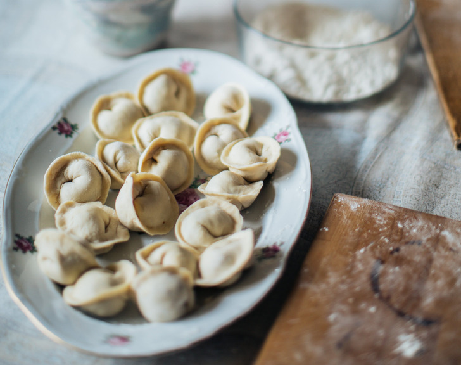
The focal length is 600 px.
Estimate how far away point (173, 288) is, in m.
0.332
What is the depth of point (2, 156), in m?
0.473
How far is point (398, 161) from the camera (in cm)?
46.9
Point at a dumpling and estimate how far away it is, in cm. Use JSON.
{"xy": [92, 224], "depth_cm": 37.2}
